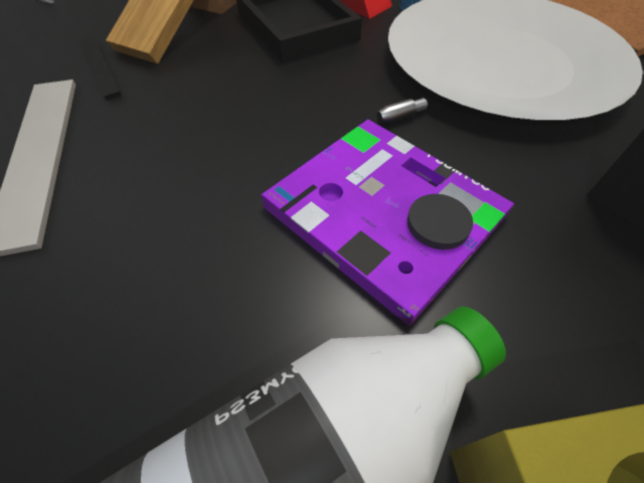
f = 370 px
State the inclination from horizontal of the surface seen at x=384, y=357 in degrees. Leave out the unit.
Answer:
34
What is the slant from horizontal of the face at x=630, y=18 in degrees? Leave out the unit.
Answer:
10
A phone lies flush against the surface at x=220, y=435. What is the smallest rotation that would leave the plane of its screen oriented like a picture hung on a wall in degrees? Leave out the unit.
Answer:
56
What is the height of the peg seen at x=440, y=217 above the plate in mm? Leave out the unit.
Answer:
7
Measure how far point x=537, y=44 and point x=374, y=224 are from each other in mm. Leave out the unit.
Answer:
303
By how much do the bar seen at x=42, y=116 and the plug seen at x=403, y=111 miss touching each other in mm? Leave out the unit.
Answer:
254
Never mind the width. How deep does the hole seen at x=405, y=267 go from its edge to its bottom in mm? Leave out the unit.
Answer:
12
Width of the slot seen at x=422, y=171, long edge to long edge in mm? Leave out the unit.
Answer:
12
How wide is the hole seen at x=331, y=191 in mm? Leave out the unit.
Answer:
17
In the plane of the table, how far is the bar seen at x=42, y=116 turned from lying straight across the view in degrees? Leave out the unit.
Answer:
76
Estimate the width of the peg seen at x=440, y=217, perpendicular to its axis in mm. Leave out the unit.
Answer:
39
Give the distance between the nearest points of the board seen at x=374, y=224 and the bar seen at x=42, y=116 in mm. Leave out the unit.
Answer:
147
